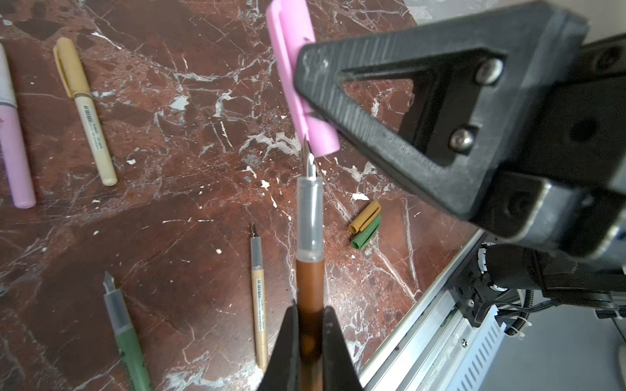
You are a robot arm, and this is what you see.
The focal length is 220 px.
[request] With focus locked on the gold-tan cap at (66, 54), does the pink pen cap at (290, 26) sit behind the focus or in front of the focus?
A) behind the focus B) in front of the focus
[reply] B
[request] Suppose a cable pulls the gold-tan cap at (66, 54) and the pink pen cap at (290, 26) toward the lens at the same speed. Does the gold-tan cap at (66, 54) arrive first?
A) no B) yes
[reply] A
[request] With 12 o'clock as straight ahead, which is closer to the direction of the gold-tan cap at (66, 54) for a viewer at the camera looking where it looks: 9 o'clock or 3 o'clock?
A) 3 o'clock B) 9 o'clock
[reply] B
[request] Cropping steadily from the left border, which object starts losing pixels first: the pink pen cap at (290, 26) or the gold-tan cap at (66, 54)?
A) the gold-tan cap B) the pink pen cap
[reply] A
